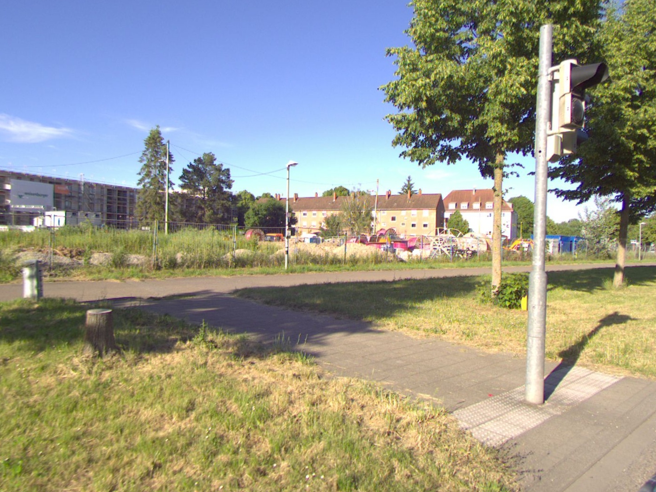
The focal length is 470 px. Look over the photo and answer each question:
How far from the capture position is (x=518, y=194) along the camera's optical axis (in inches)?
520

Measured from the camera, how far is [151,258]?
16.9 metres

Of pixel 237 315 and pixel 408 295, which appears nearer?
pixel 237 315

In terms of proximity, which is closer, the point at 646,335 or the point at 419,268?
the point at 646,335

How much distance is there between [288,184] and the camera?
1968 cm

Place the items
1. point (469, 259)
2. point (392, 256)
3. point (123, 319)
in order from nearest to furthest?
point (123, 319), point (392, 256), point (469, 259)

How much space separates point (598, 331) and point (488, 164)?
300 inches

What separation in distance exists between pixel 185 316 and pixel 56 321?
84.5 inches

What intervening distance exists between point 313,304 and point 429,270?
48.6ft

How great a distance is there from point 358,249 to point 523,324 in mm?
22608

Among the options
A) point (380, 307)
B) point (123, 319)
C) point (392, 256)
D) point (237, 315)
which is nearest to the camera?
point (123, 319)

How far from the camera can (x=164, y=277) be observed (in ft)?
49.5

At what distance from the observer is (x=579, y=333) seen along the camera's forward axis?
7691 mm

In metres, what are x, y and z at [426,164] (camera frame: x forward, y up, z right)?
(12.42, 2.03, 2.52)

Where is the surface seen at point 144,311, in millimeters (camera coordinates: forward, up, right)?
(7731, -1070, -3112)

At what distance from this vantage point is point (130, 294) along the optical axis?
10999 millimetres

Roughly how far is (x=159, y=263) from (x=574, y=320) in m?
13.5

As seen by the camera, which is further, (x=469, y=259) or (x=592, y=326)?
(x=469, y=259)

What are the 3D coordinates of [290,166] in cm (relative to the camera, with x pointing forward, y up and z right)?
(1985, 325, -161)

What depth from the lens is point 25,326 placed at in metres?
6.60

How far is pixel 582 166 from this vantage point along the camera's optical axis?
72.2 feet

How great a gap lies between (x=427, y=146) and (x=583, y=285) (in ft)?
34.7

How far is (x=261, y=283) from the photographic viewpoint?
14.8 metres
